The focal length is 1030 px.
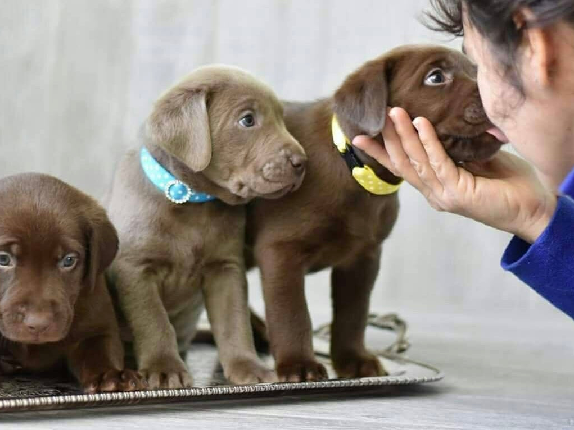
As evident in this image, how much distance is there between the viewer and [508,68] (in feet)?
5.63

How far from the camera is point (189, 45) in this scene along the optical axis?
515 centimetres

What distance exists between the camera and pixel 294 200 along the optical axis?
8.11ft

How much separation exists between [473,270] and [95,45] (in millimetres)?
2202

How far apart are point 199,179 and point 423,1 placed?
295 centimetres

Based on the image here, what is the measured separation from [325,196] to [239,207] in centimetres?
24

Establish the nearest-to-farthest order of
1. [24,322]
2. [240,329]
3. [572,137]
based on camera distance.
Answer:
[572,137], [24,322], [240,329]

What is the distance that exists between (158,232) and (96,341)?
0.31m

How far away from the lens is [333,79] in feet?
17.0

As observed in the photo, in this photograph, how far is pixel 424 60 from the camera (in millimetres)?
2374

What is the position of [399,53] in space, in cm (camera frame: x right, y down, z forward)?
(26, -38, 243)

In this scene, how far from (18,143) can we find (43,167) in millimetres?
163

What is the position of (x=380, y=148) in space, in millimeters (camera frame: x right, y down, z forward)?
(206, -147, 2286)

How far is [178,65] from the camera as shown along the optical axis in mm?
5163

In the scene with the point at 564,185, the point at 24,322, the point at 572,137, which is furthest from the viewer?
the point at 24,322

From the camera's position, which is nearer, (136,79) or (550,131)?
(550,131)

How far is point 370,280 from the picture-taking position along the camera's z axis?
2.67 metres

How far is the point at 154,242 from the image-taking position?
243cm

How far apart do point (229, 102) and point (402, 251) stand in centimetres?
291

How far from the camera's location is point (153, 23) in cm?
511

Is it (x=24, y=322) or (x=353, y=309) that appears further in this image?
(x=353, y=309)

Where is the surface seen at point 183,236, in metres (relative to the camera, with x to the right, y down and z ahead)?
(-0.25, 0.05, 2.46)
